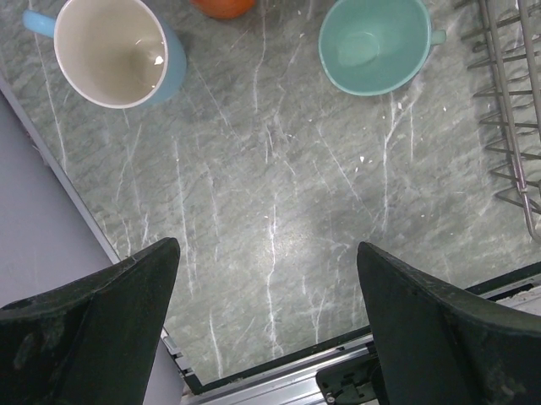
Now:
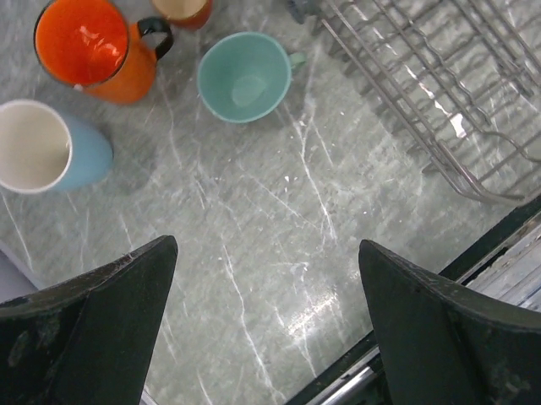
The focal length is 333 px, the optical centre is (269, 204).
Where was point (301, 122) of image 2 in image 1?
[399, 104]
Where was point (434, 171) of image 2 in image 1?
[502, 198]
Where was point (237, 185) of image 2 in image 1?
[309, 149]
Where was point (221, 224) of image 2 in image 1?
[278, 183]
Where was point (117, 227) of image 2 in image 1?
[168, 153]
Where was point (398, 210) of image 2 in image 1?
[454, 223]
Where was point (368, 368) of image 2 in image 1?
[366, 348]
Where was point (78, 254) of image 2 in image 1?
[119, 169]
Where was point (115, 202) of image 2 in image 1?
[173, 127]
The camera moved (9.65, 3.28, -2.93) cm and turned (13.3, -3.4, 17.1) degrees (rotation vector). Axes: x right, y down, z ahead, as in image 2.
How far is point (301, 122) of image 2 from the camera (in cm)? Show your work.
Match in image 1: (399, 104)
Lens distortion: small
With the camera's turn undone = (399, 104) rotated by (-13.3, 3.4, -17.1) degrees = (391, 147)
Shift in x = 391 - 301 = 90 px
Pixels from centre = 391 - 269 = 122 px
Depth = (focal length · move right - pixels from centre · move ahead) / shift = (333 · 9.65 - 122 · (-2.93)) / 90 = (3213.45 - (-357.46)) / 90 = 3570.91 / 90 = 39.7 cm
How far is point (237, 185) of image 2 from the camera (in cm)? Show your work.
Match in image 1: (309, 149)
Lens distortion: small
With the camera's turn undone = (309, 149) rotated by (-13.3, 3.4, -17.1) degrees = (322, 213)
Shift in x = 322 - 237 = 85 px
Pixels from centre = 322 - 269 = 53 px
Depth = (focal length · move right - pixels from centre · move ahead) / shift = (333 · 9.65 - 53 · (-2.93)) / 85 = (3213.45 - (-155.29)) / 85 = 3368.74 / 85 = 39.6 cm
